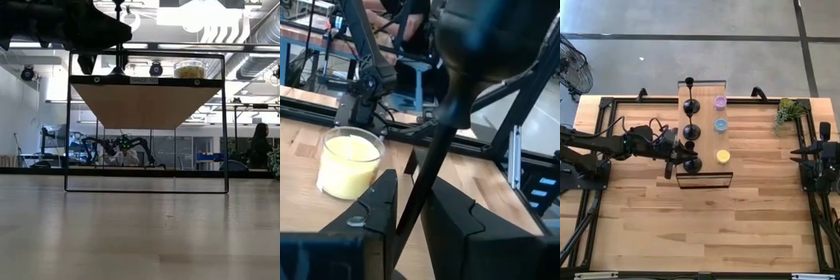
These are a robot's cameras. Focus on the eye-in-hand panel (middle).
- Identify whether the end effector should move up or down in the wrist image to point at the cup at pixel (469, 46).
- Up.
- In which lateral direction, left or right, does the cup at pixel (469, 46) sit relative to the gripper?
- Right.
